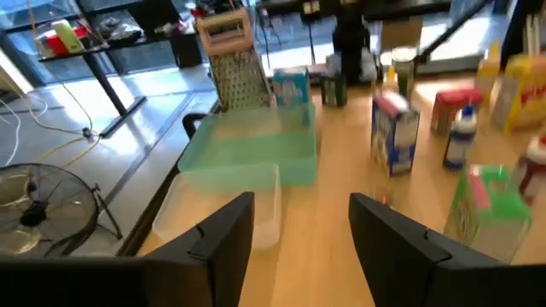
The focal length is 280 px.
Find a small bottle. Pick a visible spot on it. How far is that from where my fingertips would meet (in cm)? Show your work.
Where the fingertips would meet: pixel (301, 204), depth ≈ 11.0 cm
Small bottle: pixel (465, 123), depth ≈ 40.3 cm
Forward = object depth - fingertip depth = 40.3 - 11.0 = 29.3 cm
Right of the fingertips ≈ 26.9 cm
Down from the fingertips ≈ -6.8 cm
Straight-line distance = √(forward² + right² + down²) = √(29.3² + 26.9² + (-6.8)²) = 40.4 cm
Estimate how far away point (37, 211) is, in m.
1.400
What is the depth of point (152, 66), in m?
3.808
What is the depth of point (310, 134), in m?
0.612
